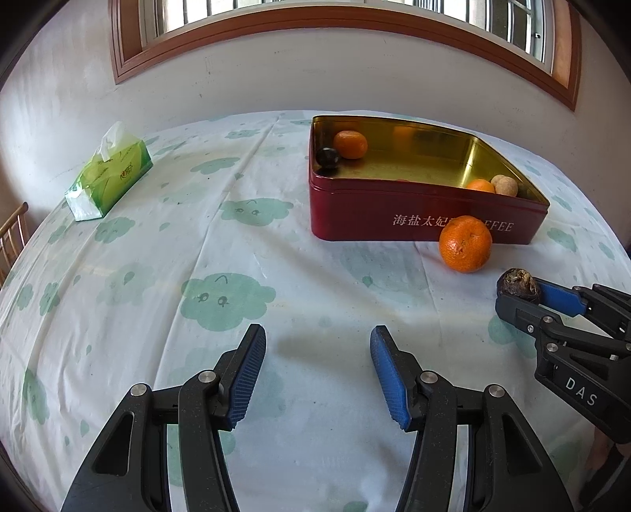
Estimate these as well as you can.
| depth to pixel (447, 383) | 70 millimeters. |
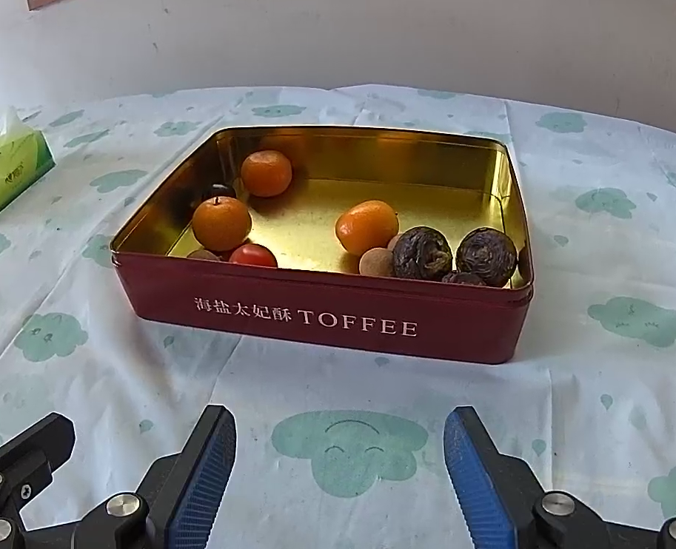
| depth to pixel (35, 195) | 423 millimeters. |
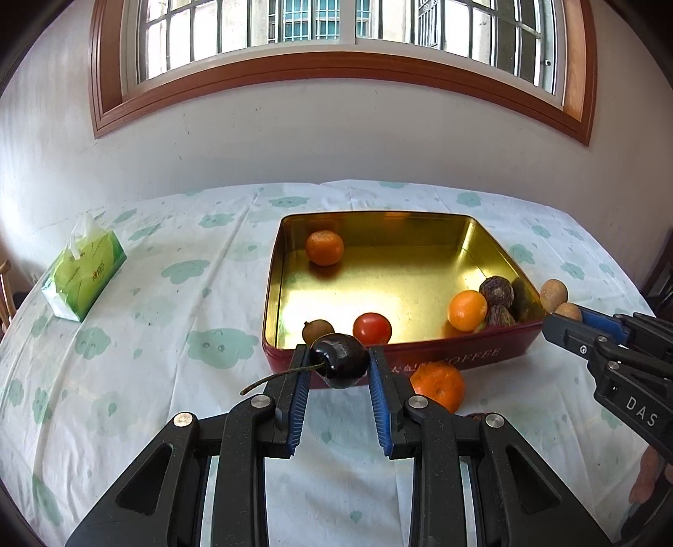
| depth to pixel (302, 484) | 126 millimeters. |
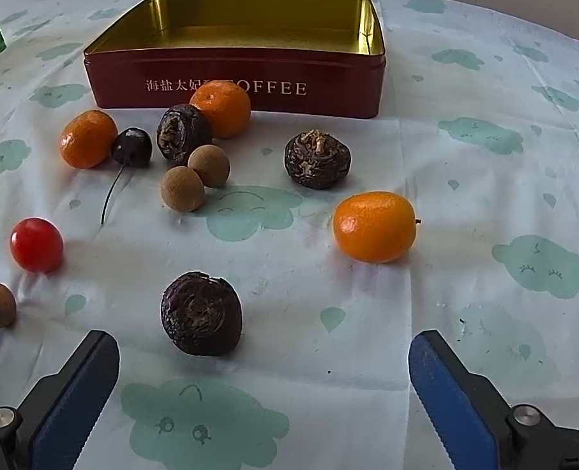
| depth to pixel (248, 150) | 253 millimeters. |
